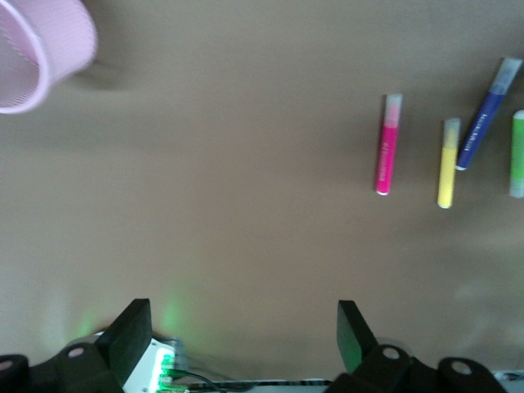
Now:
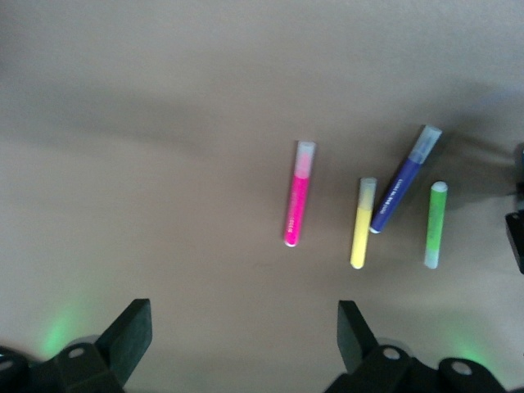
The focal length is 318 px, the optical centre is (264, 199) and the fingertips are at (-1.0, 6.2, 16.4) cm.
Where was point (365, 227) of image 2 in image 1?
[451, 166]
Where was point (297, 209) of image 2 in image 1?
[388, 158]
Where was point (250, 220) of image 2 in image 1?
[344, 176]
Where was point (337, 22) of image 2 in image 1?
out of view
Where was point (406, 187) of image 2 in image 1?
[490, 119]
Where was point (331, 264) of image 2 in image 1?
[419, 208]
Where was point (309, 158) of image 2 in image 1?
[397, 108]
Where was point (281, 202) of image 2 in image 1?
[372, 154]
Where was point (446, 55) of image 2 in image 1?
out of view
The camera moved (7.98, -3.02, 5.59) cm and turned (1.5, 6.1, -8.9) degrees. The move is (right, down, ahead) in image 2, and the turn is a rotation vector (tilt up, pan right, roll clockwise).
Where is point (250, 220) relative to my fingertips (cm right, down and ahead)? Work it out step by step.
Match in image 1: (344, 176)
Lens distortion: small
Without the rotation = (344, 176) rotated by (-1.5, -6.1, 8.9) degrees = (311, 195)
Shift in x = 311 − 250 = 61 px
Pixels from centre = 311 − 264 = 47 px
Depth = (focal length × move right − pixels from centre × move ahead) / shift = (318 × 7.98 − 47 × 5.59) / 61 = (2537.64 − 262.73) / 61 = 2274.91 / 61 = 37.3 cm
Right of the camera = (x − centre x) × depth / focal length = (250 − 264) × 37.3 / 318 = -1.6 cm
Down from the camera = (y − centre y) × depth / focal length = (220 − 199) × 37.3 / 318 = 2.5 cm
From the fingertips = (right, down, depth) − fingertips = (-1.6, 2.5, 37.3) − (-1.0, 6.2, 16.4) = (-0.6, -3.7, 20.9) cm
Between the fingers? no
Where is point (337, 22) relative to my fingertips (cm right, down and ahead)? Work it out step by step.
Match in image 1: out of view, so can't triangulate
Depth ≈ 24.8 cm
Right of the camera ≈ 5.8 cm
Down from the camera ≈ -14.0 cm
From the fingertips = (right, down, depth) − fingertips = (5.8, -14.0, 24.8) − (-1.0, 6.2, 16.4) = (6.8, -20.2, 8.4) cm
Between the fingers? no
